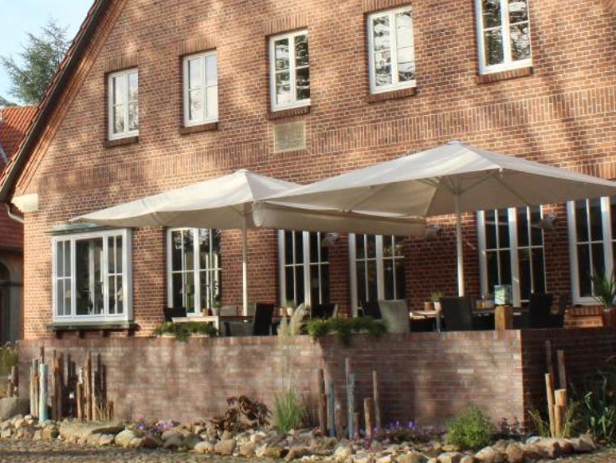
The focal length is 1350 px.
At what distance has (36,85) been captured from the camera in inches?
2375

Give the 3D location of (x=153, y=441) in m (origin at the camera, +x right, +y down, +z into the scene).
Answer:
(-1.62, 2.18, 14.31)

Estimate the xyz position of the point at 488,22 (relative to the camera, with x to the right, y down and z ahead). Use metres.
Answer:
(2.40, -2.78, 18.20)

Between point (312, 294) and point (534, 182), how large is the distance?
580cm

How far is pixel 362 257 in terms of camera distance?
62.9 feet

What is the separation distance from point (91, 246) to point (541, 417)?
1104cm

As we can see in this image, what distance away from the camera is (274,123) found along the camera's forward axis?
20.3 metres

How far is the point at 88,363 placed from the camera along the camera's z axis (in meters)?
16.5

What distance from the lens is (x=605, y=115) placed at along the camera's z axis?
16790 millimetres

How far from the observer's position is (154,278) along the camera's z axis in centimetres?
2148

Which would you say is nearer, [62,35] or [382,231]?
[382,231]

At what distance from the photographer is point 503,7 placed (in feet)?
59.2

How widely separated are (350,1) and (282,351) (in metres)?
6.65

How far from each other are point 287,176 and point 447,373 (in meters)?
6.70

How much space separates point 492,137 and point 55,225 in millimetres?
8478

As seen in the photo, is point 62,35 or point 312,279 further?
point 62,35

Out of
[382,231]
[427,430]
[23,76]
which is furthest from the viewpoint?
[23,76]

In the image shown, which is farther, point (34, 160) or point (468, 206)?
point (34, 160)

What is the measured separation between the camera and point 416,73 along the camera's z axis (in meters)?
18.8

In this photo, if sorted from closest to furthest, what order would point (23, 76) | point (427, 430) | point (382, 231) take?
point (427, 430) < point (382, 231) < point (23, 76)

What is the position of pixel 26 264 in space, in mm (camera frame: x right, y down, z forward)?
(-4884, 588, 23330)

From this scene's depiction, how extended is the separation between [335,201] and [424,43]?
394cm

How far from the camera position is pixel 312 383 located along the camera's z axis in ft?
47.8
